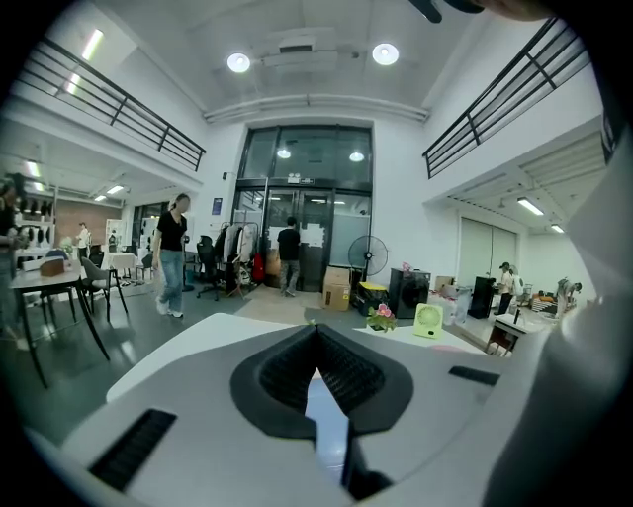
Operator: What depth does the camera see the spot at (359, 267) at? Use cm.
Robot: 373.6
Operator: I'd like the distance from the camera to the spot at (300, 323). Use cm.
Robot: 231.8
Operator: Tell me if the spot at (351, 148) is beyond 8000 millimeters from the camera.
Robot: no
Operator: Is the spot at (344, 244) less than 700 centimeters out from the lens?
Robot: yes
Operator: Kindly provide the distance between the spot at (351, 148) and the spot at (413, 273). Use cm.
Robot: 384.0
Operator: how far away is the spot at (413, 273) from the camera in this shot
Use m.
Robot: 2.636
